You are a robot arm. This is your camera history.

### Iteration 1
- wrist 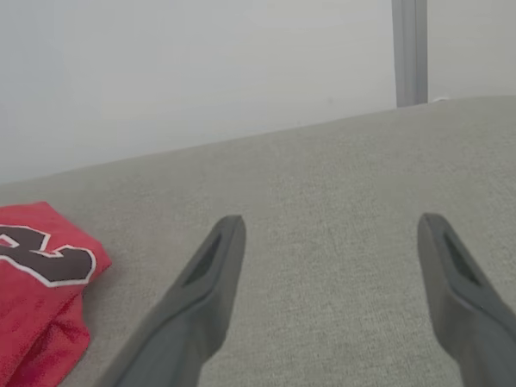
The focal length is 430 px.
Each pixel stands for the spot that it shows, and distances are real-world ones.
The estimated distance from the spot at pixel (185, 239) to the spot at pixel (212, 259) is 23.3 cm.
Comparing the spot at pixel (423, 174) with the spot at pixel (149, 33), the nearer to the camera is the spot at pixel (423, 174).
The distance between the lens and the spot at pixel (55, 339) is 25.4 cm.
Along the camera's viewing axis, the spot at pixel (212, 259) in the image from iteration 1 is 9.8 cm out.

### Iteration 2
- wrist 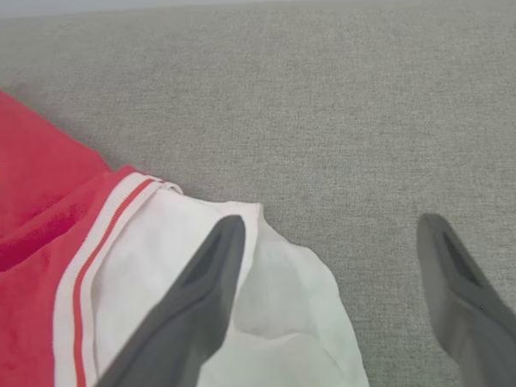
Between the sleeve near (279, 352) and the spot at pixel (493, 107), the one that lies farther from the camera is the spot at pixel (493, 107).
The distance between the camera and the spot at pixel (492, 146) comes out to 23.9 cm.
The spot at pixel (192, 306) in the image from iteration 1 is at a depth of 8.7 cm.
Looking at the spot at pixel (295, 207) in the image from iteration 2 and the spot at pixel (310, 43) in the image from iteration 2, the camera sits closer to the spot at pixel (295, 207) in the image from iteration 2.
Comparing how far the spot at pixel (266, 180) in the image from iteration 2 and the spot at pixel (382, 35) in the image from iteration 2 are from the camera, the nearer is the spot at pixel (266, 180) in the image from iteration 2.
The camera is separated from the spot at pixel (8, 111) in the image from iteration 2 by 25.2 cm.
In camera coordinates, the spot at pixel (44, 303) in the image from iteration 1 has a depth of 24.7 cm.
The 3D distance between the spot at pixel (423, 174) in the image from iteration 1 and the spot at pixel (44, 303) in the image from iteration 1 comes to 27.1 cm.
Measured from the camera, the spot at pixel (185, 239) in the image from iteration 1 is 32.7 cm away.
